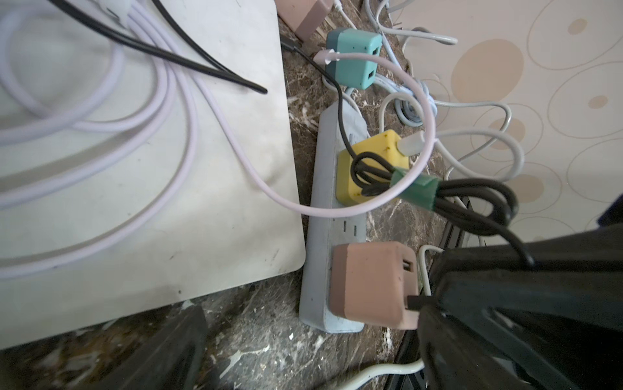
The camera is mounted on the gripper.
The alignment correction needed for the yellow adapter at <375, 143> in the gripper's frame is 5 centimeters to the right and 5 centimeters up.
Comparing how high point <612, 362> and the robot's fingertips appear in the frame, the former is lower.
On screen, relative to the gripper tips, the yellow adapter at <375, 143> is higher.
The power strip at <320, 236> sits 7 centimeters from the gripper's fingertips.
